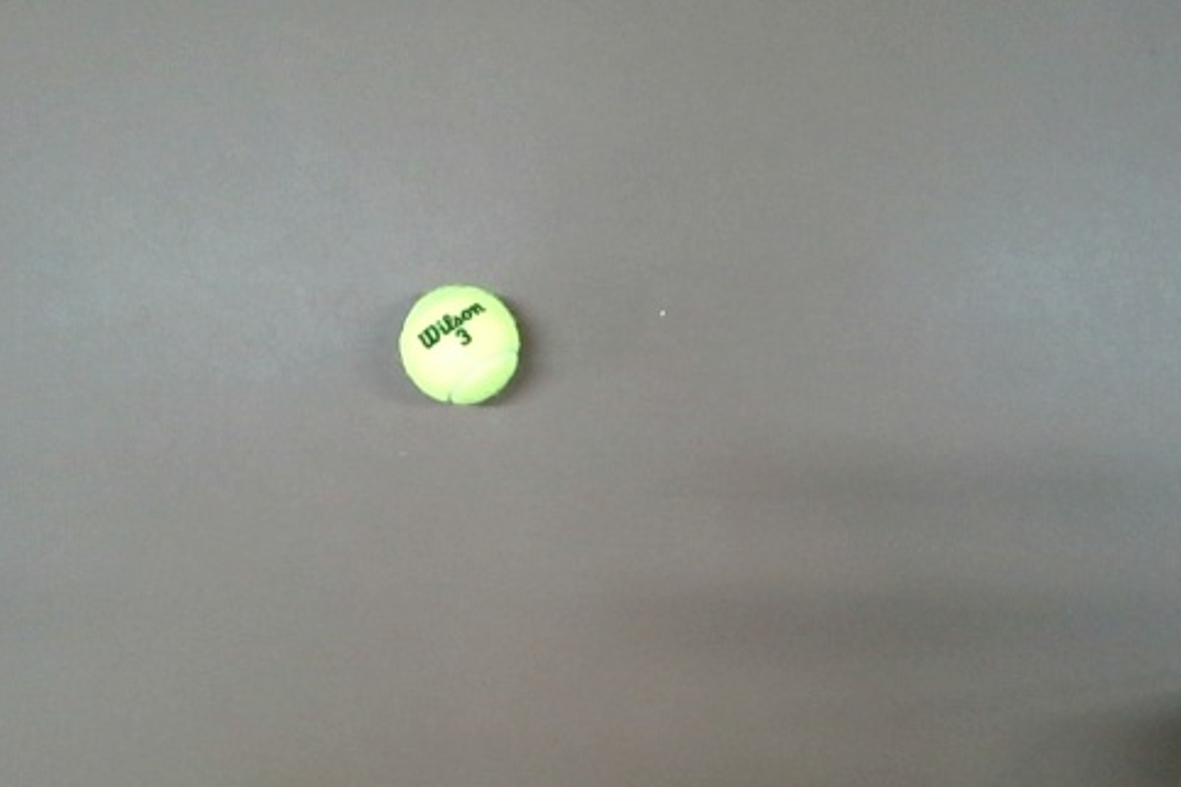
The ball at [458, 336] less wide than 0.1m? Yes.
